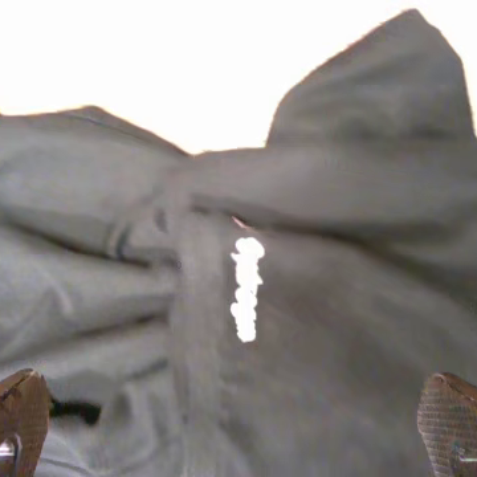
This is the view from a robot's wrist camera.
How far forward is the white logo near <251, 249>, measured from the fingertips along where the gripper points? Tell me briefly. Roughly 0.136m ahead of the tips.
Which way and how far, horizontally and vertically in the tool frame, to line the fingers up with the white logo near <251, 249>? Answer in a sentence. The gripper should go 0.009m right and 0.031m down.
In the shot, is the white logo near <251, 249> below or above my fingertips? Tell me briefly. The white logo near <251, 249> appears above the fingertips in the shot.
